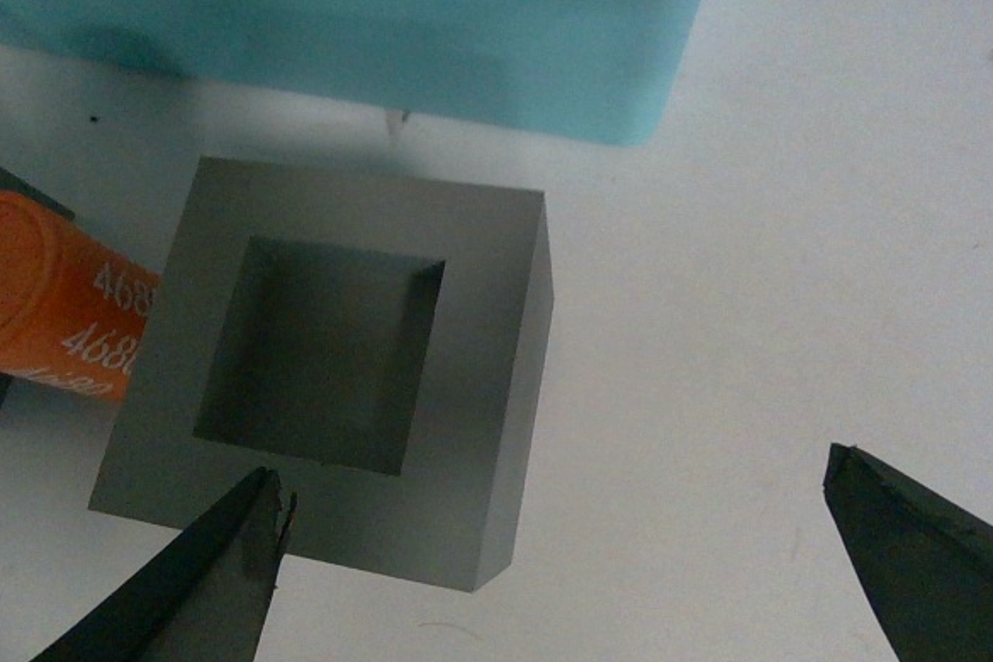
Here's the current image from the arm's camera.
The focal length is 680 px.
Q1. Someone faces the lens and wants the cylinder at (29, 306). Starting from the square-hole block at (496, 331), which way should they reach, their right or left?
A1. right

Q2. Suppose the cylinder at (29, 306) gets towed away from the square-hole block at (496, 331). Which side of the cylinder at (29, 306) is at the front, left or right?
A2. left

